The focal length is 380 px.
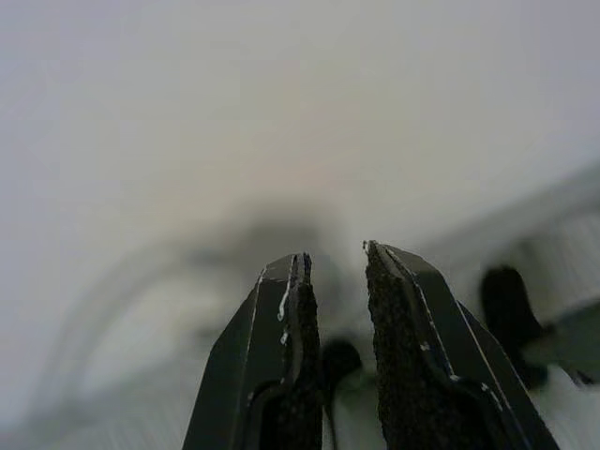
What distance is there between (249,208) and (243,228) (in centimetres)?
1.2

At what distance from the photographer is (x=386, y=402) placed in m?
0.087

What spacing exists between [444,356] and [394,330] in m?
0.017

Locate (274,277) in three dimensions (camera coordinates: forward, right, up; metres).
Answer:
(0.084, -0.006, -0.011)

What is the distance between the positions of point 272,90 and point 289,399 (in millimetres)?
187

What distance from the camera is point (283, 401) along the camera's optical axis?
0.061 m

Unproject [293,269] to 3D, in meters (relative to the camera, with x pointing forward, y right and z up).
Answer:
(0.088, -0.002, -0.010)

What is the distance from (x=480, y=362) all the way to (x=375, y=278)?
3.9cm

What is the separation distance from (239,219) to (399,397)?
15.0 centimetres

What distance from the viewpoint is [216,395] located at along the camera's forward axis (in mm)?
62

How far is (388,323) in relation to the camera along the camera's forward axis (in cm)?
8.4

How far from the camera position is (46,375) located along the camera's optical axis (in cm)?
19.7

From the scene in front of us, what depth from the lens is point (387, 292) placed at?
0.086 meters

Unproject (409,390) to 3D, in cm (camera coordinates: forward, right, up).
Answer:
(7.1, 2.0, -3.0)

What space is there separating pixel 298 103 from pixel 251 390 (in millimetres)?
183

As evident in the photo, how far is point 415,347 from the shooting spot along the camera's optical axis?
6.7cm

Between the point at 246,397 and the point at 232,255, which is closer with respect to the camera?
the point at 246,397

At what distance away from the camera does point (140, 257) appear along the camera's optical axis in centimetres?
20.4

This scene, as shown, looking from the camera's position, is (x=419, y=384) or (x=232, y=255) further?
(x=232, y=255)

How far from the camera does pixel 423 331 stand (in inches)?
2.64
